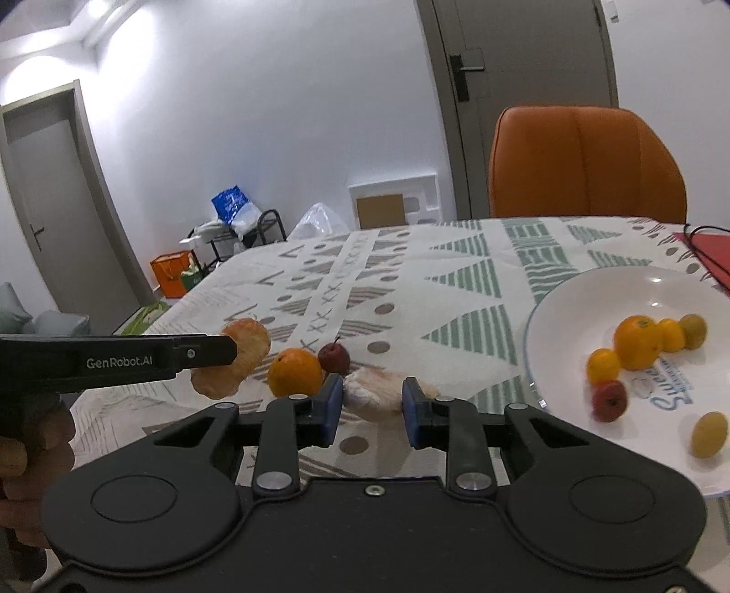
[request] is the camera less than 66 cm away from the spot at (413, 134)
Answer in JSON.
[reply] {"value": false}
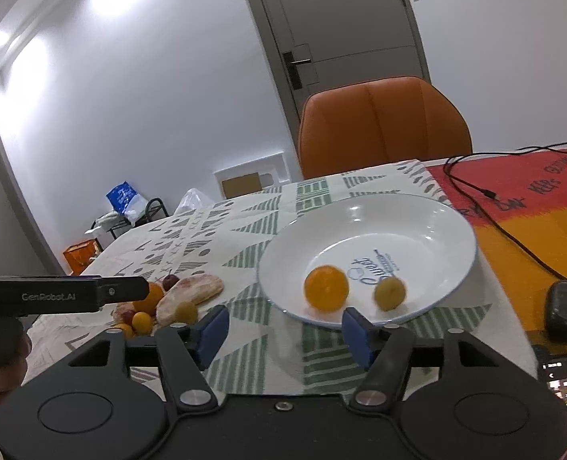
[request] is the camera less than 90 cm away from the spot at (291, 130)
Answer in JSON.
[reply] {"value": false}
